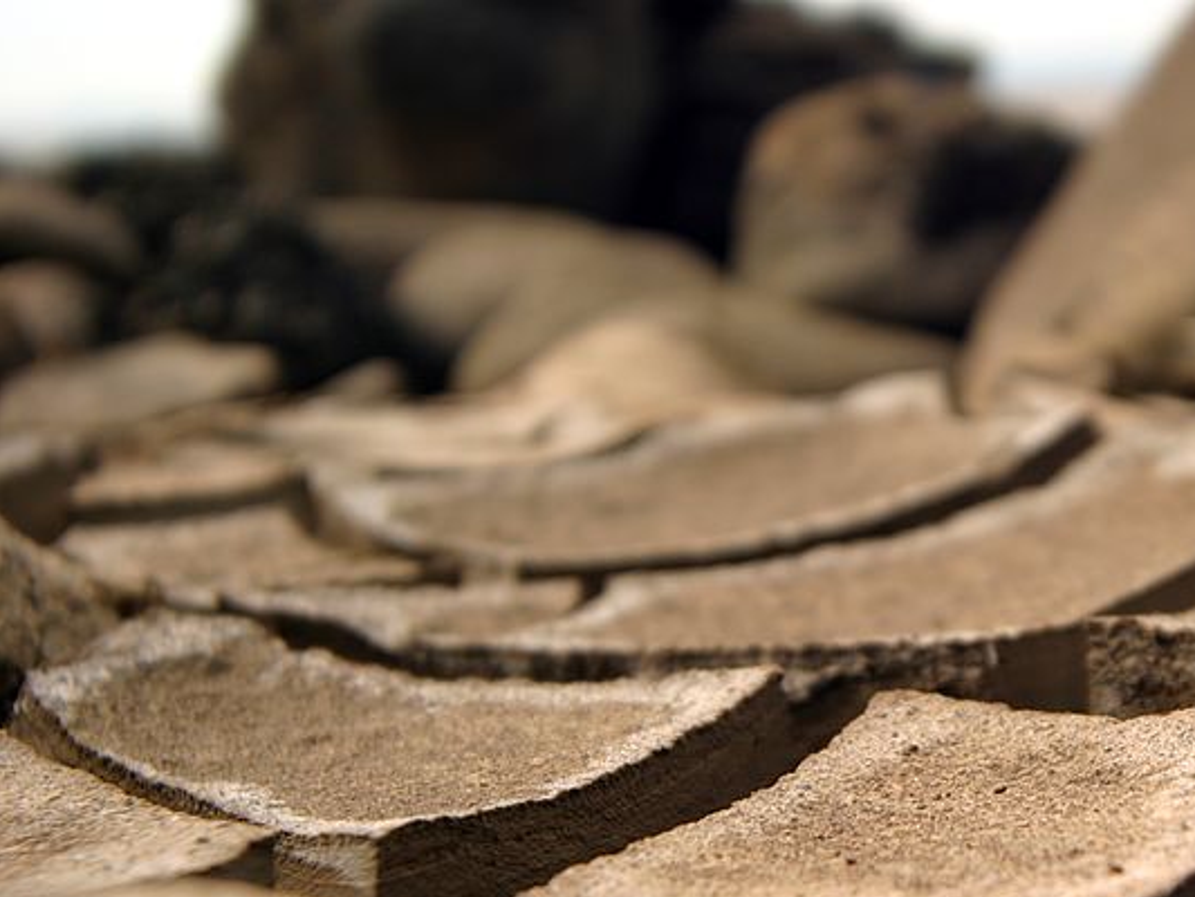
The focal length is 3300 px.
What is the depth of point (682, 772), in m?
0.557
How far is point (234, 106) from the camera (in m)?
1.332
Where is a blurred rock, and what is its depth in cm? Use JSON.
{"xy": [584, 285], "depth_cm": 108.1}
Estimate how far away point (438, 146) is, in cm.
127.7
